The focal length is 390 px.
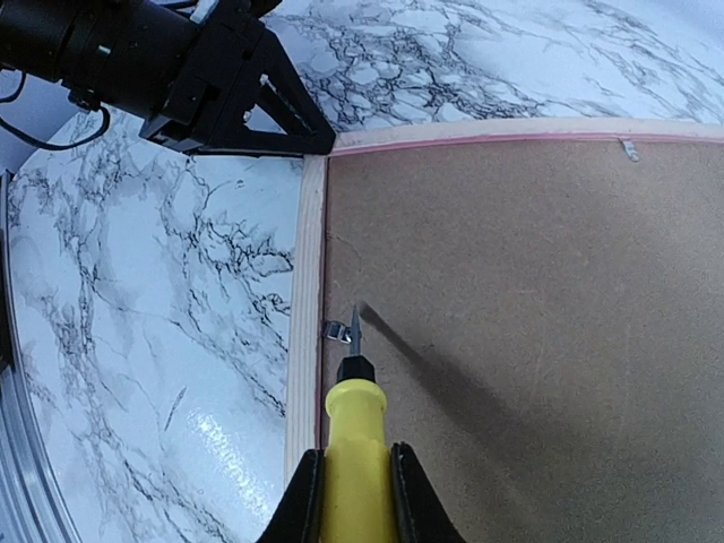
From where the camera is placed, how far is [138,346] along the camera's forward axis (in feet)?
0.708

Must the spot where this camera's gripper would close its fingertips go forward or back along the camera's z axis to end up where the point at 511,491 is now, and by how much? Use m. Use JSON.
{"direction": "forward", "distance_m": 0.045}

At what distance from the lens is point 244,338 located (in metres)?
0.204

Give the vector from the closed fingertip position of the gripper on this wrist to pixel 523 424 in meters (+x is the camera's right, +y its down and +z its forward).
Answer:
(0.073, 0.016, 0.056)

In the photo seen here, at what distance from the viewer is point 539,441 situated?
0.145 meters

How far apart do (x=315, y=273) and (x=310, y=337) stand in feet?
0.110

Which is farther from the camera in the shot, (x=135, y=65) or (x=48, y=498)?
(x=48, y=498)

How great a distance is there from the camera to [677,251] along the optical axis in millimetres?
163

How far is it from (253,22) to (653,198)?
236mm

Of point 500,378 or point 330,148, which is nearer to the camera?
point 500,378

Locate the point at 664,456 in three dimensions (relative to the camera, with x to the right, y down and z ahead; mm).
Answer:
(144, 87, 125)

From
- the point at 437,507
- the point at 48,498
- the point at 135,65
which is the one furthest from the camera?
the point at 48,498

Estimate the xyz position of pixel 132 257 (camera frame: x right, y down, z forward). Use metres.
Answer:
(-0.157, -0.008, 0.248)

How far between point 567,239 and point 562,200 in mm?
24

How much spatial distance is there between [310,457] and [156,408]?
0.157 metres

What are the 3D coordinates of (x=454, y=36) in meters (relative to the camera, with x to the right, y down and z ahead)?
(0.087, -0.199, 0.287)

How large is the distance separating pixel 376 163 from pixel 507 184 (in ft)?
0.251

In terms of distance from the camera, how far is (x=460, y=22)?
0.297 metres

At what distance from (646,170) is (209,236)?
0.280 meters

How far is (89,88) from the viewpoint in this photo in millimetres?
142

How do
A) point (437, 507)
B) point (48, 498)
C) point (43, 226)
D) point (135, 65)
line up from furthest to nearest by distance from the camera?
point (43, 226)
point (48, 498)
point (135, 65)
point (437, 507)

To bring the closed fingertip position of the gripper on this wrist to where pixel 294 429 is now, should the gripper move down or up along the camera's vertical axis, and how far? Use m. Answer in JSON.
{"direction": "down", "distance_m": 0.026}

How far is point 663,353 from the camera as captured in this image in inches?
5.71

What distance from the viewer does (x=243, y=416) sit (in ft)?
0.608

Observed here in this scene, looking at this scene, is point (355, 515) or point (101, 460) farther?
point (101, 460)

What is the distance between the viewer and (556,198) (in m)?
0.191

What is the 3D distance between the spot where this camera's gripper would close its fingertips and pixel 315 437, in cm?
8.3
